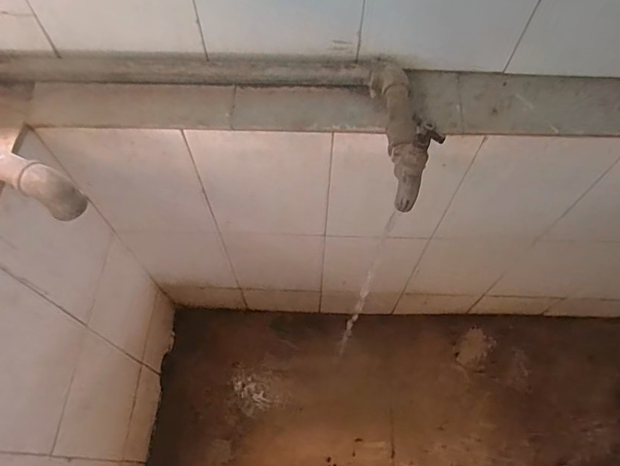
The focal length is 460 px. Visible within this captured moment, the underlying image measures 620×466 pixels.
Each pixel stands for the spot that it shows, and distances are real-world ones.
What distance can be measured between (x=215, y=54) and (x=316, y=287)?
2.039 feet

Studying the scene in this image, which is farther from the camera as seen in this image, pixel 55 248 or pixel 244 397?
pixel 244 397

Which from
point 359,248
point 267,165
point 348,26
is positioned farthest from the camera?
point 359,248

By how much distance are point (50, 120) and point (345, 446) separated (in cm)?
92.7

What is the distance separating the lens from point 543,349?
1.162 m

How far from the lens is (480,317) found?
121.3 cm

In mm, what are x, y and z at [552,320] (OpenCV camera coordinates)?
(614, 220, 1172)

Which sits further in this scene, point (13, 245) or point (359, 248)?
point (359, 248)

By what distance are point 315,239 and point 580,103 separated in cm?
47.5

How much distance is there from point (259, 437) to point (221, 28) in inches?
37.65

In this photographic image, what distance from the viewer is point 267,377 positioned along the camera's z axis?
120.2 cm

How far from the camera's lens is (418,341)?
1208 millimetres

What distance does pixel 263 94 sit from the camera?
616 millimetres

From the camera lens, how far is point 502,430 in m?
1.095

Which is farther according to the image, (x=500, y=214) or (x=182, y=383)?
(x=182, y=383)

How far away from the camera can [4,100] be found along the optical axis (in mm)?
604

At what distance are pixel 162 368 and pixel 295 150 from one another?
802 millimetres

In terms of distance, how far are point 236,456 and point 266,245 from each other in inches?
22.95

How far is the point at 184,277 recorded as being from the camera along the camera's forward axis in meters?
1.018

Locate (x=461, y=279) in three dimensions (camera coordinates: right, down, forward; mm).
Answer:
(340, 104, 1035)

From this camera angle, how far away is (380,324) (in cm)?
123.9

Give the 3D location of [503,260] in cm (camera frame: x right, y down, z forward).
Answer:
(39.7, 5.7, 94.9)

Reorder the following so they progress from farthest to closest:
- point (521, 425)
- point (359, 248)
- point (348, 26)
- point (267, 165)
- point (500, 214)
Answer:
point (521, 425) > point (359, 248) > point (500, 214) > point (267, 165) > point (348, 26)
